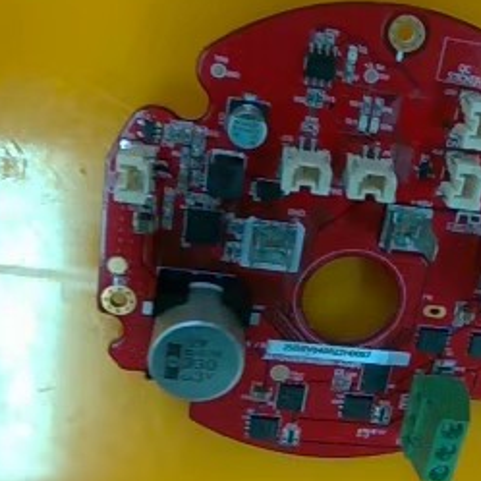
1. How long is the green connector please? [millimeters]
21 mm
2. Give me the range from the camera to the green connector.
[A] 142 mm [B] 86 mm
A
